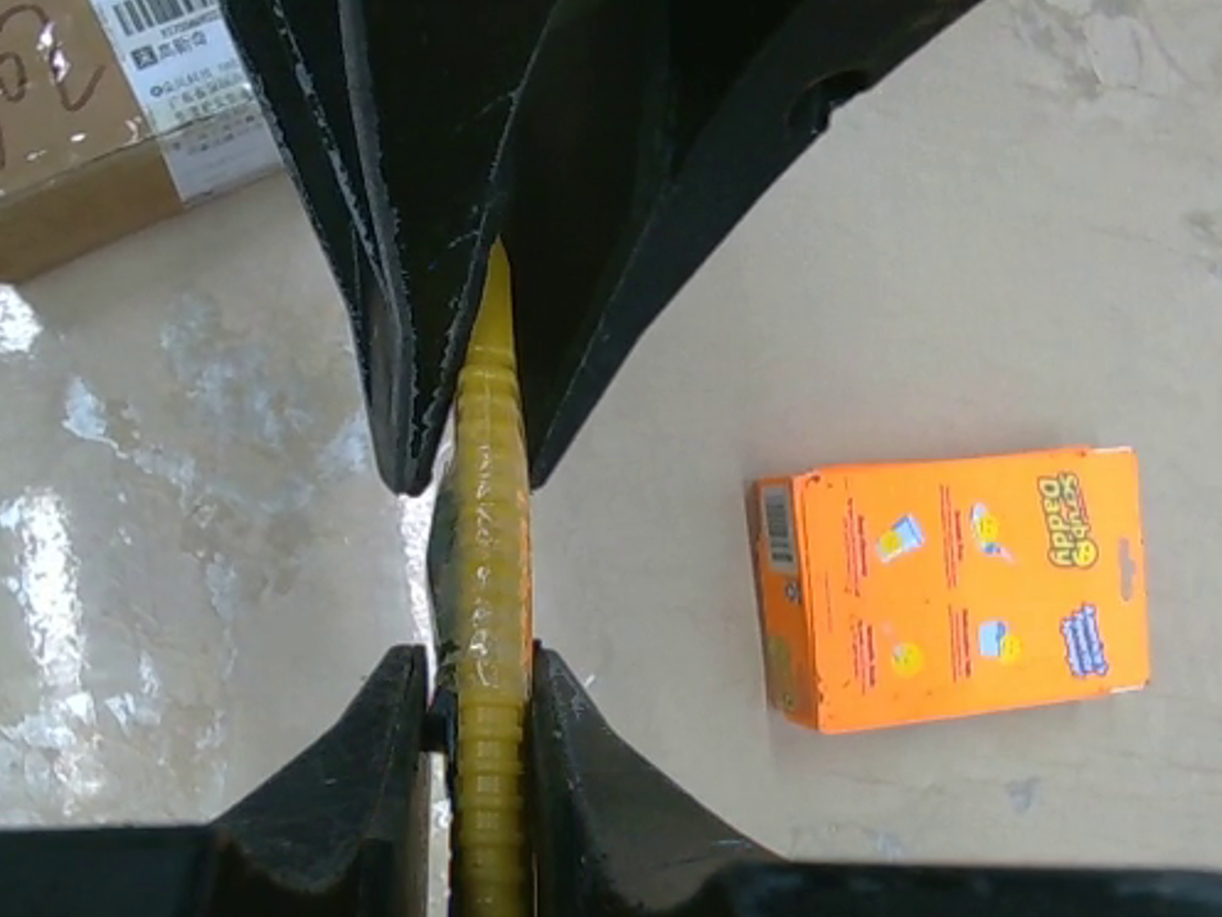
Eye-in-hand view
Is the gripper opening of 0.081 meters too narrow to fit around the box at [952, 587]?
yes

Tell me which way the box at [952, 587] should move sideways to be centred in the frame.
left

